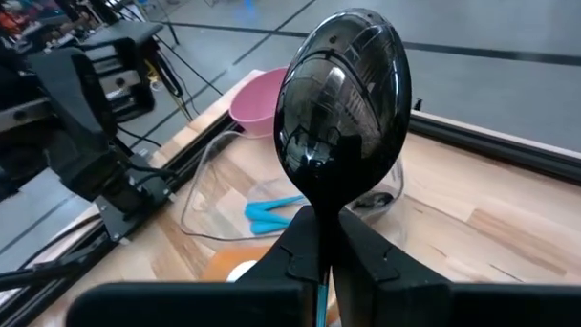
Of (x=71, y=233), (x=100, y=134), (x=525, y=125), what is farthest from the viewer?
(x=525, y=125)

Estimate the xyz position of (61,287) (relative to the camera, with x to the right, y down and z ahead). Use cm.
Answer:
(-37.9, 20.5, 51.6)

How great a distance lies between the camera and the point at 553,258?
0.288 metres

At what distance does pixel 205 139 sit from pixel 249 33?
320.5 centimetres

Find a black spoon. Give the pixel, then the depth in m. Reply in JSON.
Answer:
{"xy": [343, 98], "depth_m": 0.086}

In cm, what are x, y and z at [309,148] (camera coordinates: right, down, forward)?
(0.5, -0.4, 8.9)

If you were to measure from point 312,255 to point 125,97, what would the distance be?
0.729 ft

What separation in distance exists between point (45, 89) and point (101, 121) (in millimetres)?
36

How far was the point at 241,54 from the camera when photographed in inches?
127.05

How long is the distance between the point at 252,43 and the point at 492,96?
2.430 metres

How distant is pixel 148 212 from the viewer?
0.548m

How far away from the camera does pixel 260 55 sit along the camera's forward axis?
119.17 inches

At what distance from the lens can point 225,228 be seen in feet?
1.561

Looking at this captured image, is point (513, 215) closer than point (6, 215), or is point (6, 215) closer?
point (513, 215)

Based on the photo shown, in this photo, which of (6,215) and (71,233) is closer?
(71,233)

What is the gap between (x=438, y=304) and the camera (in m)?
0.038

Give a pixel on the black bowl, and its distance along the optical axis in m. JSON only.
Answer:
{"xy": [343, 117], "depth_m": 0.086}

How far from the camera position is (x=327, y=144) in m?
0.087

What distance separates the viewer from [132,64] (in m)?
0.227
